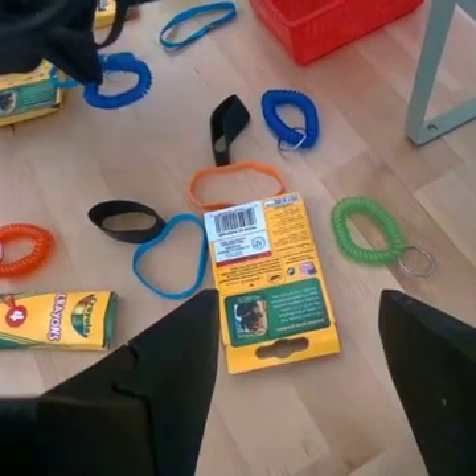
I'm wondering whether the green coil located at (x=362, y=205) is less wide than 3cm. Answer yes or no. No
Tell which is farther away: the orange coil located at (x=16, y=232) or the yellow-and-green crayon box located at (x=45, y=319). Answer in a sentence. The more distant is the orange coil.
Tell me the distance from the camera to the barcode-up box located at (x=277, y=316). [centimetres] No need to be exact. Tell me briefly. Around 27cm.
